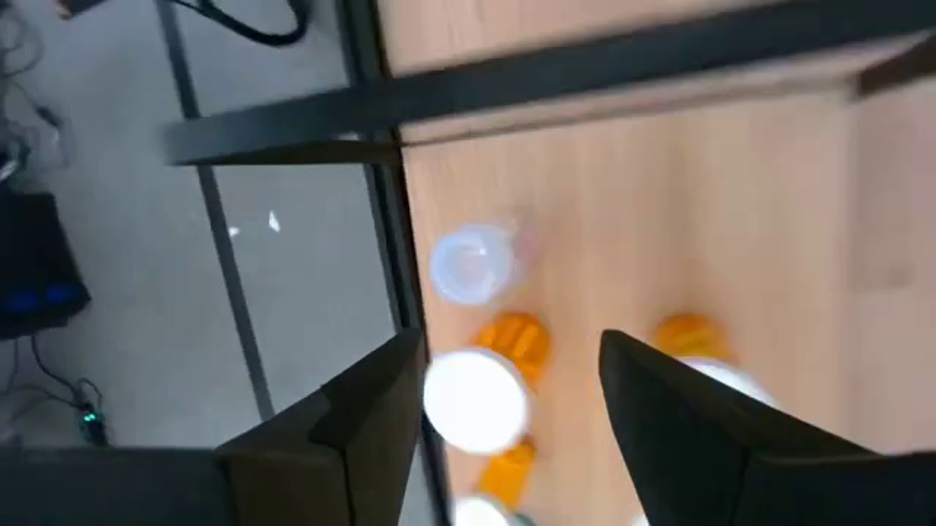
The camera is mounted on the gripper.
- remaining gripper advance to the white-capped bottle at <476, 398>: 6.1 centimeters
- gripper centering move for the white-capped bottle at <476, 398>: Left: 0.9 centimeters, then down: 5.6 centimeters
